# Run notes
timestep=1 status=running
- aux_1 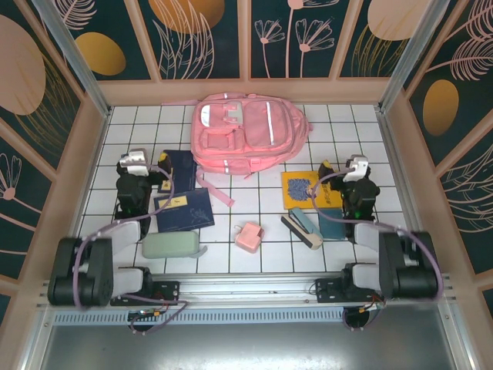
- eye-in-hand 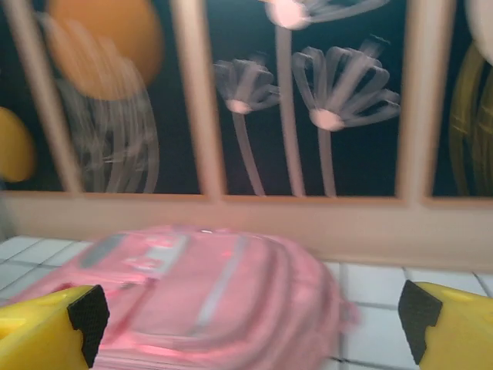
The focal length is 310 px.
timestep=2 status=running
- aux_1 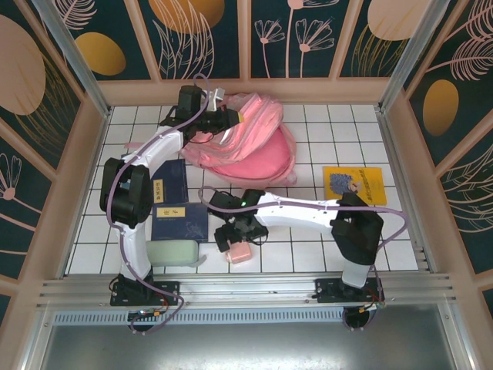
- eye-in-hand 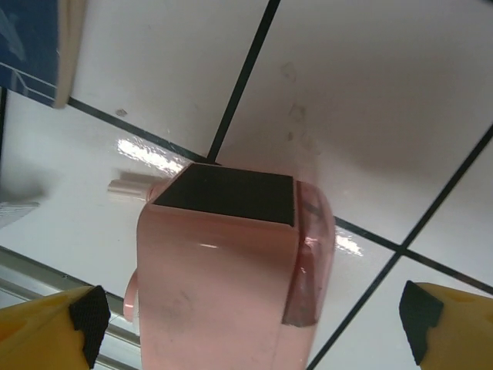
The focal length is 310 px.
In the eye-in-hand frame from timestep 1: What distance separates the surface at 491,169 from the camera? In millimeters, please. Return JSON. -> {"value_mm": 452}
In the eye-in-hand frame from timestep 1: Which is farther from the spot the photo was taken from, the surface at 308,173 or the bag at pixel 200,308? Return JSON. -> {"value": "surface at 308,173"}
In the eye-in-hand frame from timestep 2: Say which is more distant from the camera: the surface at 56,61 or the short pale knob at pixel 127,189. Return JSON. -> {"value": "short pale knob at pixel 127,189"}
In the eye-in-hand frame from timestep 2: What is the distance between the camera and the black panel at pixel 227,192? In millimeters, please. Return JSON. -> {"value_mm": 109}
